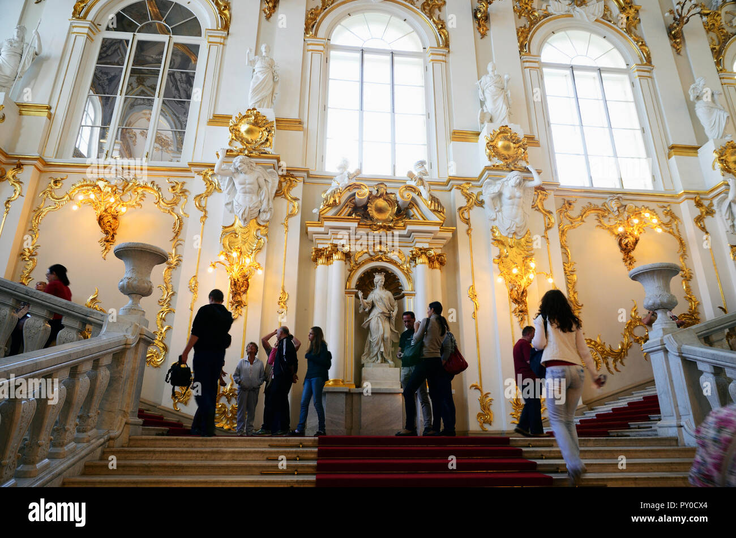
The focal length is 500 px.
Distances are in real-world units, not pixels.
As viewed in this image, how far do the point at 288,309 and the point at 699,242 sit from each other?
723 cm

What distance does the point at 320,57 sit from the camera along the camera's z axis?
31.5 feet

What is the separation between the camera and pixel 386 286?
27.2 ft

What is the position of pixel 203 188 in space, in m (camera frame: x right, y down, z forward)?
(-2.70, -1.32, 8.26)

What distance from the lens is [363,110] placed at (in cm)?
955

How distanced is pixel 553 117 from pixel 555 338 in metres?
7.68

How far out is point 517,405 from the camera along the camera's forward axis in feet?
24.0

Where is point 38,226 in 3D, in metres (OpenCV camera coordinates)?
(-5.14, -0.66, 7.85)

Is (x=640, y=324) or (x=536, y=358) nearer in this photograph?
(x=536, y=358)

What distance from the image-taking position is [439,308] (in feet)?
17.1

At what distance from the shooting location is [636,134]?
9.95 meters

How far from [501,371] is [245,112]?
19.2 ft

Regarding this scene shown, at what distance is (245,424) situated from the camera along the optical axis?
6.25 m

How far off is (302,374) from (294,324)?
737 mm

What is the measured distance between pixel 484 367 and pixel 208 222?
15.9 feet

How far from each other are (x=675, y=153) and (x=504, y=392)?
19.3ft

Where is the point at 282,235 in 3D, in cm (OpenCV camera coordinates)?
(-134, -54, 793)

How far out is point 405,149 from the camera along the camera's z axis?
9328 millimetres

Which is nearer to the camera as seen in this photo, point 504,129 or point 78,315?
point 78,315

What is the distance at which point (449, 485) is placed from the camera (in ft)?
11.0

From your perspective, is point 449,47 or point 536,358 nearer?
point 536,358
